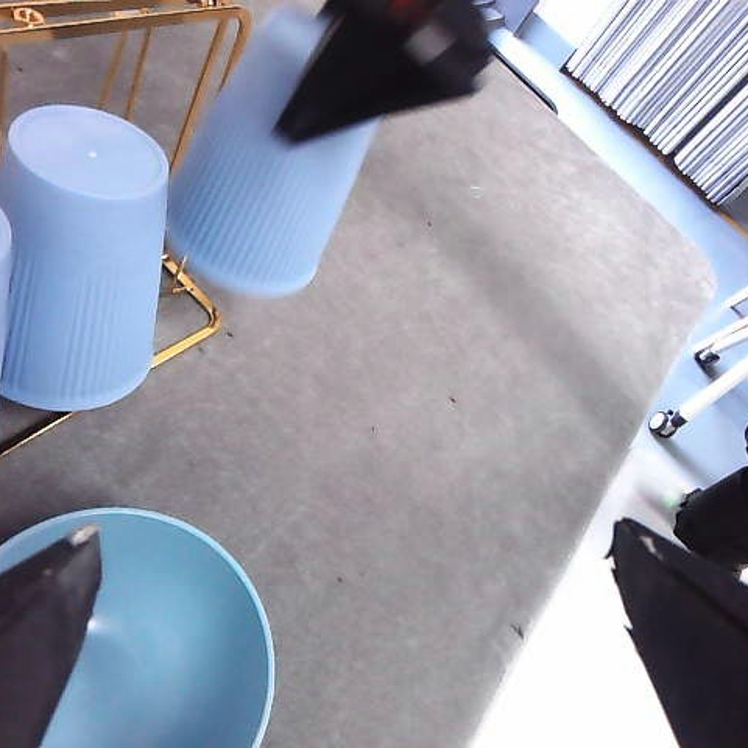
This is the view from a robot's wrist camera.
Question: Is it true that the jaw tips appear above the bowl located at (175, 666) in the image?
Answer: Yes.

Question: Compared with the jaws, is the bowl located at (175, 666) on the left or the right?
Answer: The lateral correction needed for the bowl located at (175, 666) is to the left.

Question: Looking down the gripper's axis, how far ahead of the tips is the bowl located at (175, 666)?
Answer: The forward offset of the bowl located at (175, 666) from the gripper's fingertips along the gripper's axis is 13.3 centimetres.

